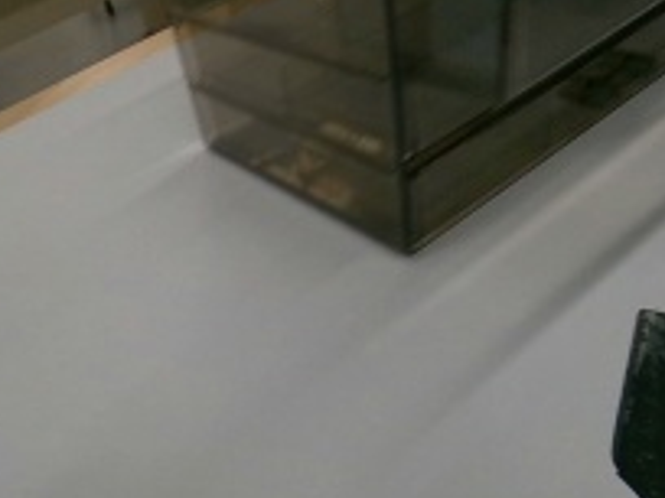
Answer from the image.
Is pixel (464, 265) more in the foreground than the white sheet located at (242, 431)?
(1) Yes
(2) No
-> 2
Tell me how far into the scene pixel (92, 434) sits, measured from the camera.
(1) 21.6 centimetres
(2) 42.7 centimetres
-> 1
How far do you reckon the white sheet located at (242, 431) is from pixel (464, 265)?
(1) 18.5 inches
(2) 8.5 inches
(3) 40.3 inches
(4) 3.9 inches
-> 4
